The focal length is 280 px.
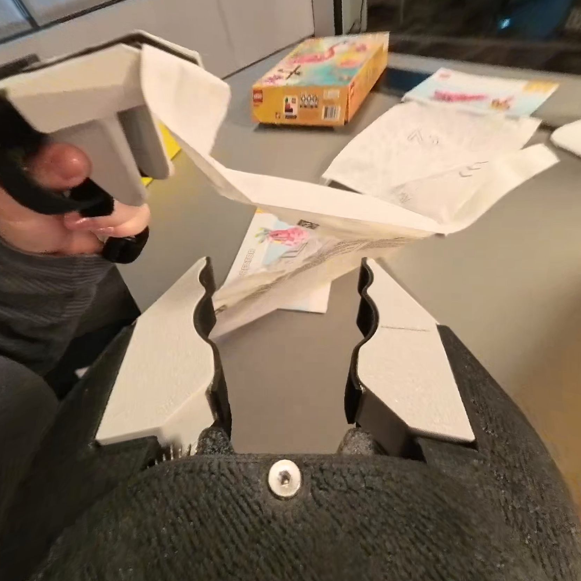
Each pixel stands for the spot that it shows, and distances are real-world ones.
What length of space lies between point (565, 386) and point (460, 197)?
212 mm

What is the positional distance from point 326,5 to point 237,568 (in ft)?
13.08

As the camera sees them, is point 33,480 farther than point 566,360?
No

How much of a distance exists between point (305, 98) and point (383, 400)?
1.829 ft

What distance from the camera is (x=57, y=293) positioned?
0.687 feet

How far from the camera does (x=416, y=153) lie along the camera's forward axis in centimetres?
38.0

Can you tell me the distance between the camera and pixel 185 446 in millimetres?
69

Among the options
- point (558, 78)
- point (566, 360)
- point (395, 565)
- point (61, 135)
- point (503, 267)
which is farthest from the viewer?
point (558, 78)

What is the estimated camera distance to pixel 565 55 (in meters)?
1.87

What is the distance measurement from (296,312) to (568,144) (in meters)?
0.42

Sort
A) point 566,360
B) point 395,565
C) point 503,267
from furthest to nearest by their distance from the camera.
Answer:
point 503,267, point 566,360, point 395,565

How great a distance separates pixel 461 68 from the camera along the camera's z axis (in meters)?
0.55

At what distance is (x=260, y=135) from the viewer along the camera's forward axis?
1.775 feet

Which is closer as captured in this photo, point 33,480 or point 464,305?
point 33,480

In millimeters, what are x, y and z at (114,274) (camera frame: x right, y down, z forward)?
(-308, -28, 484)

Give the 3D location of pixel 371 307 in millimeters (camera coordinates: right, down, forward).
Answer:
(28, 6, 99)

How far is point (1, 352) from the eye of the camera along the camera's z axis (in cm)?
23.9

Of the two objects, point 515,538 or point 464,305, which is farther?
point 464,305

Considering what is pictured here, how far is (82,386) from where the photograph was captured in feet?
0.23

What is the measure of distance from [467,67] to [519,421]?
73.6cm

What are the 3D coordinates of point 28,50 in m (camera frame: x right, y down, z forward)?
(-1.823, -1.665, 1.884)

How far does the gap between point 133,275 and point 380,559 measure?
41.3 cm

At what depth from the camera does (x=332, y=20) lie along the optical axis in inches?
110.19
